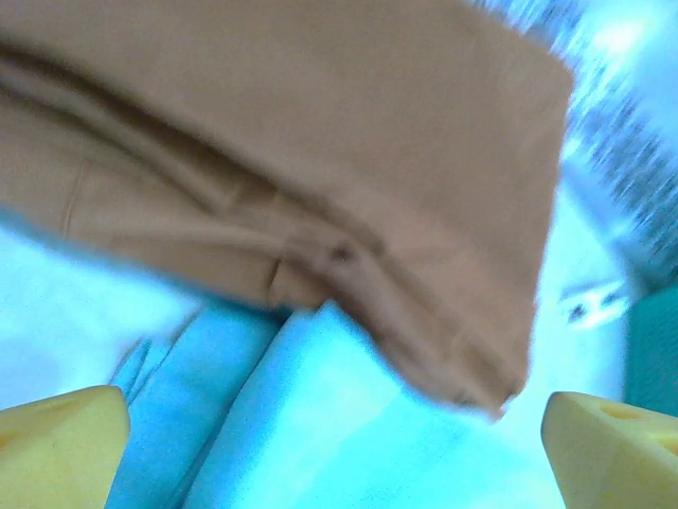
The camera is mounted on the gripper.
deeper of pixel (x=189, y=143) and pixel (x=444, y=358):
pixel (x=444, y=358)
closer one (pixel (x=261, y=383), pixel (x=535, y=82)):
pixel (x=261, y=383)
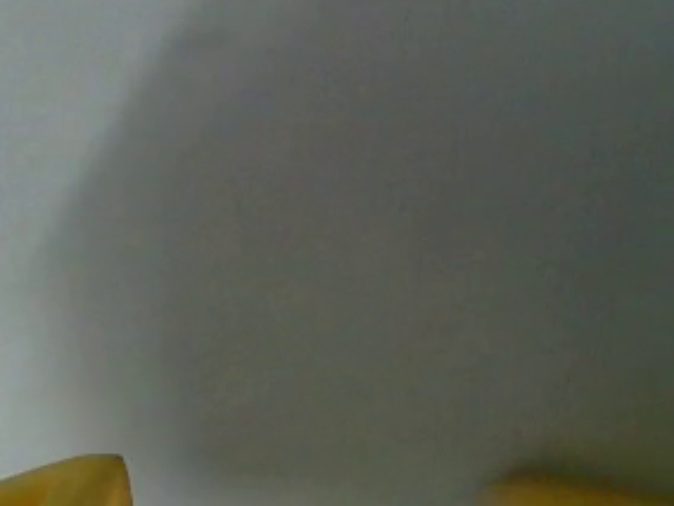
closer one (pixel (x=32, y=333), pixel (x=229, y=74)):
pixel (x=229, y=74)
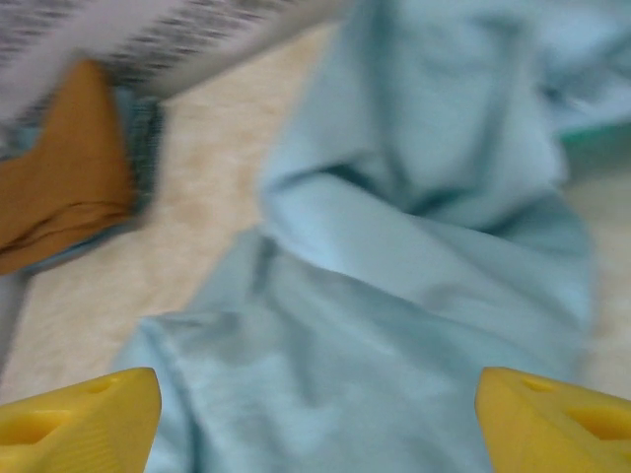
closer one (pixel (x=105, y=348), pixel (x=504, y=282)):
pixel (x=504, y=282)
